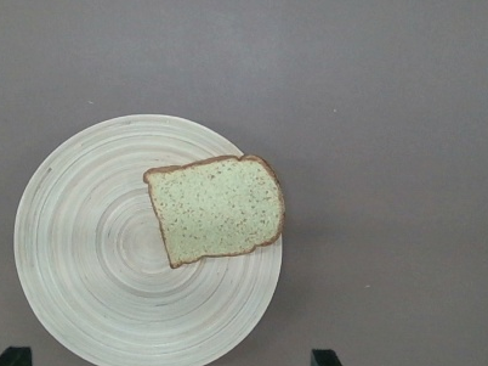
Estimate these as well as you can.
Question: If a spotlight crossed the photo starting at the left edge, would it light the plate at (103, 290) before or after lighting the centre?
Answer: before

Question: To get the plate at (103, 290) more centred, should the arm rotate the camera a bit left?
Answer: yes

